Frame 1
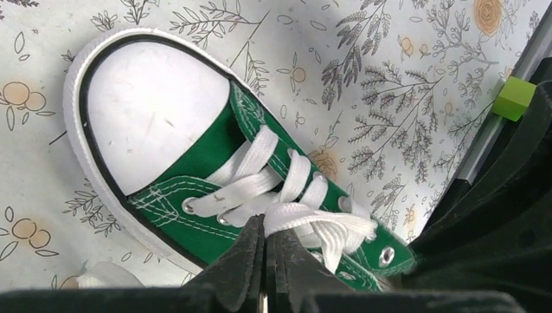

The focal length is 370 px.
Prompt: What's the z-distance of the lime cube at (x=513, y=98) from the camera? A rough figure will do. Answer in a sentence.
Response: It's 330 millimetres away.

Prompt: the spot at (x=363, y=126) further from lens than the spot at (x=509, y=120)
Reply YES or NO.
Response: NO

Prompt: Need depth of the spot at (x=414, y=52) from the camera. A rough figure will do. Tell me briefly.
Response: Approximately 288 millimetres.

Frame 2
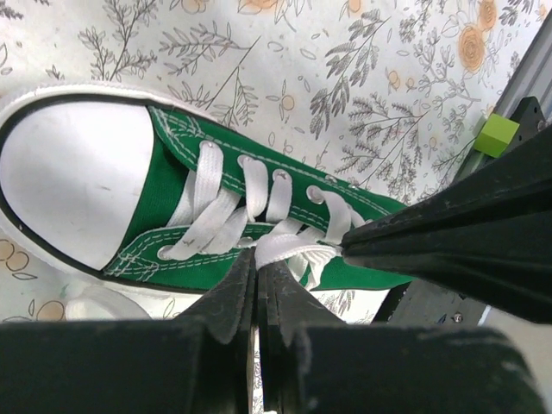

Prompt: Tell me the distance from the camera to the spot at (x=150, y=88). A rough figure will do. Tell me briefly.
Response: Approximately 187 millimetres.

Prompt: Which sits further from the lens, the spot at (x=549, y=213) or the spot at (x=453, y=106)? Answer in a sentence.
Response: The spot at (x=453, y=106) sits farther back.

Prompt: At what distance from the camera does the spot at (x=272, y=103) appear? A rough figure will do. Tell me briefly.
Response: Around 226 millimetres.

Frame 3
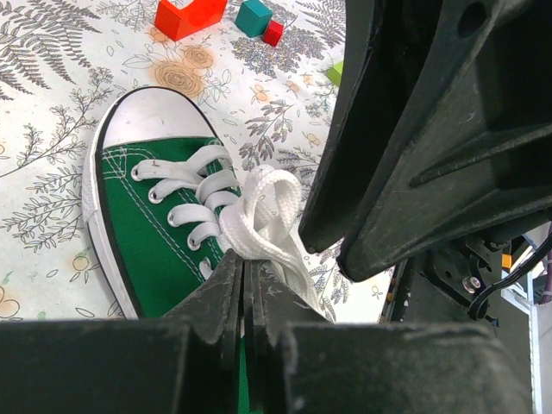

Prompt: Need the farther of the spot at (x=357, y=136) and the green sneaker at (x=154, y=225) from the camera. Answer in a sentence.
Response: The farther one is the green sneaker at (x=154, y=225).

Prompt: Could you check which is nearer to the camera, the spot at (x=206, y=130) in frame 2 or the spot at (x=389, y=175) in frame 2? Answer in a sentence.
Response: The spot at (x=206, y=130) in frame 2 sits closer.

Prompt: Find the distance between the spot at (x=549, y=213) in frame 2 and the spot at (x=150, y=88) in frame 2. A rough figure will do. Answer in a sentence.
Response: The distance is about 174 millimetres.

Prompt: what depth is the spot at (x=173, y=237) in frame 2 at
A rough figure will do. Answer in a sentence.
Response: Its depth is about 154 millimetres.

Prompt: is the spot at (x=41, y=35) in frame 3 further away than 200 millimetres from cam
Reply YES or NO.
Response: YES

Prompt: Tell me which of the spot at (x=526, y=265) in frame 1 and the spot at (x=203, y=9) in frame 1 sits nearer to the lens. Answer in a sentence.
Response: The spot at (x=526, y=265) in frame 1 is closer to the camera.

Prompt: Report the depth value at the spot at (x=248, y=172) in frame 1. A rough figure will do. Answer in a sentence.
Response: It's roughly 161 millimetres from the lens.

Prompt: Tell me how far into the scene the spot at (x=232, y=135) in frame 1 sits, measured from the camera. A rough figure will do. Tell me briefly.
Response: About 166 millimetres.

